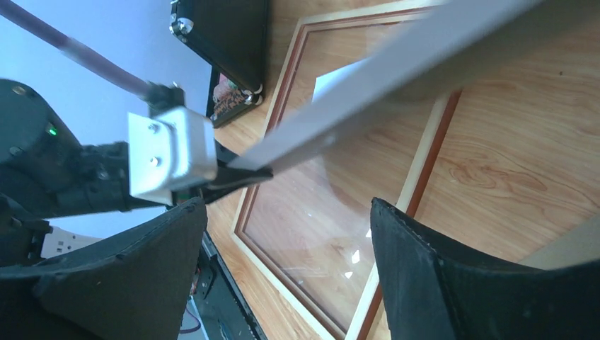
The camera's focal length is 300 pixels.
The distance between the lens and the point at (x=194, y=288) is 684 millimetres.
A straight line from the point at (x=107, y=261) to the point at (x=556, y=186) would be 313 millimetres long.
The point at (x=518, y=178) lies at roughly 269 millimetres from the camera.
As the crow flies, the point at (x=518, y=178) to the point at (x=66, y=301) is 322 millimetres.
